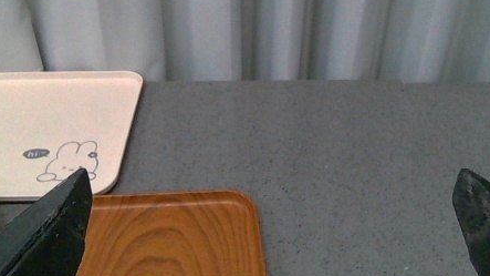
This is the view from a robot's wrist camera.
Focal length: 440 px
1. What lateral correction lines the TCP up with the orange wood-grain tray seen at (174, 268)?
It's 5.7 centimeters left.
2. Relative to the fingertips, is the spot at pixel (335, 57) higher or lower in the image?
In the image, the spot at pixel (335, 57) appears higher than the fingertips.
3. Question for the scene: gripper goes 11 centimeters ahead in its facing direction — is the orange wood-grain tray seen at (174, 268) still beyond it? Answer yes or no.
yes
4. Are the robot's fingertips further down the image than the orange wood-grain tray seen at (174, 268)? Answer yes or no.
No.
